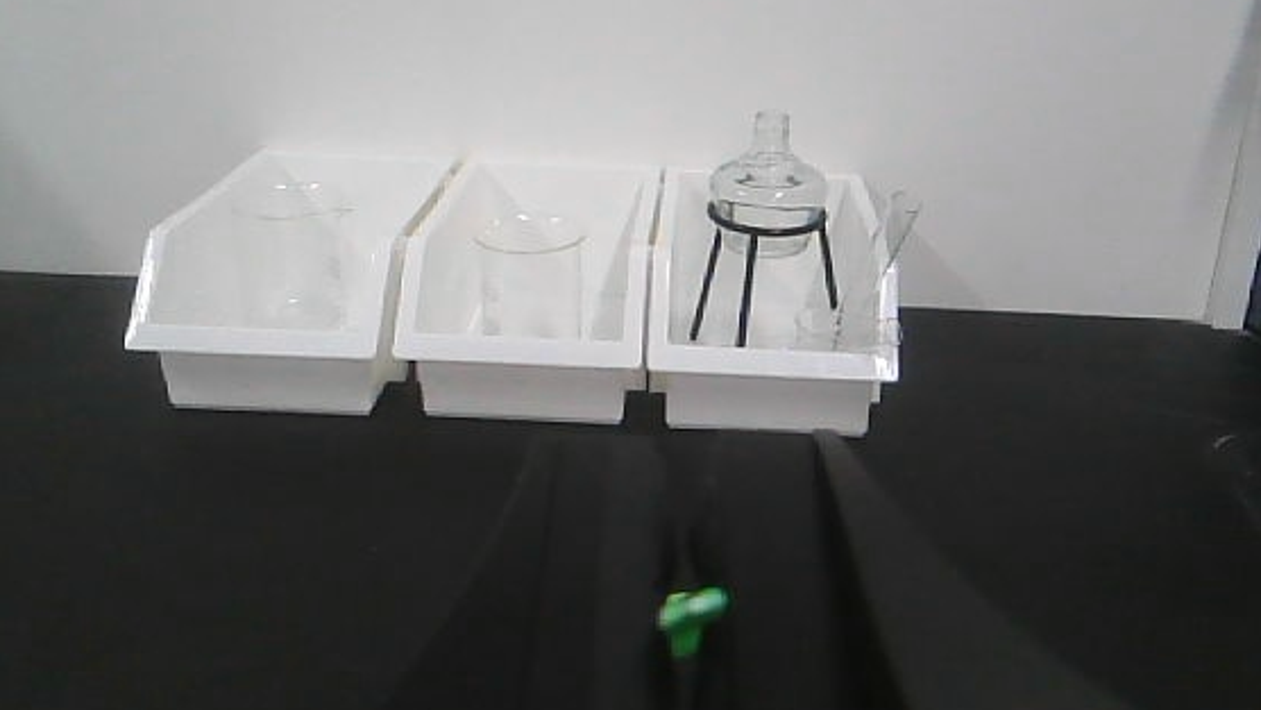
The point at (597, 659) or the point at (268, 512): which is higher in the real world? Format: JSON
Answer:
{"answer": "point at (597, 659)"}
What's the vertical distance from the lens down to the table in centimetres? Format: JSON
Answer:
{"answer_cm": 37.2}
